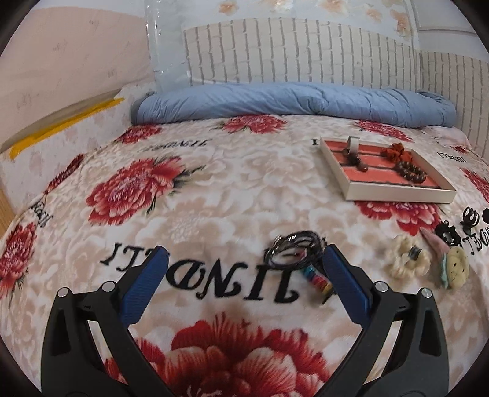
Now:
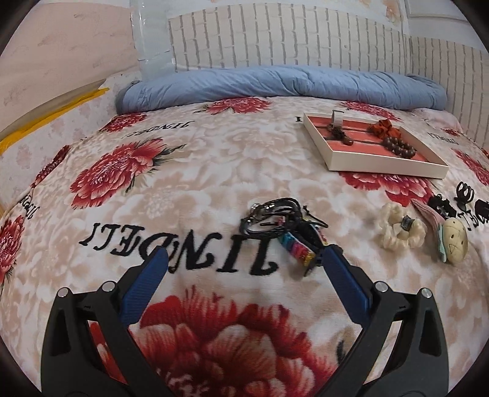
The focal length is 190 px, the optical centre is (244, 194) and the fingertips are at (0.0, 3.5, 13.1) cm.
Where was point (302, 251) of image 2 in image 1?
[322, 282]
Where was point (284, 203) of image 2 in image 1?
[305, 235]
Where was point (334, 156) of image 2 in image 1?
[350, 187]
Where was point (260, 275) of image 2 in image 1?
[283, 303]
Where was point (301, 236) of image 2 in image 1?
[321, 268]
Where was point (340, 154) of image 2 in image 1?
[356, 185]
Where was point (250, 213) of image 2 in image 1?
[274, 245]
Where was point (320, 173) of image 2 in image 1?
[337, 203]
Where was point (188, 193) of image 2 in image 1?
[212, 220]
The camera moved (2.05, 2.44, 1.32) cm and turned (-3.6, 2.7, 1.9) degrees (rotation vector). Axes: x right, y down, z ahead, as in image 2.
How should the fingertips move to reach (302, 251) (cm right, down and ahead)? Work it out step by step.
Same point in image 1: (322, 282)
Lens distortion: too large to triangulate
Estimated depth ~ 16.3 cm
Right of the camera ~ 5.4 cm
Down from the camera ~ 5.2 cm
Offset = (right, down, depth) - fingertips = (5.4, 5.2, 16.3) - (0.0, 3.5, 13.1) = (5.4, 1.7, 3.2) cm
Between the fingers? no
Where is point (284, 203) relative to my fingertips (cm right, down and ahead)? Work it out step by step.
Same point in image 1: (305, 235)
Lens distortion: too large to triangulate
Estimated depth ~ 20.9 cm
Right of the camera = (x - centre x) * depth / focal length = (284 - 244) * 20.9 / 190 = 4.4 cm
Down from the camera = (y - centre y) * depth / focal length = (203 - 194) * 20.9 / 190 = 1.0 cm
Offset = (right, down, depth) - fingertips = (4.4, 1.0, 20.9) - (0.0, 3.5, 13.1) = (4.4, -2.5, 7.8) cm
Between the fingers? no
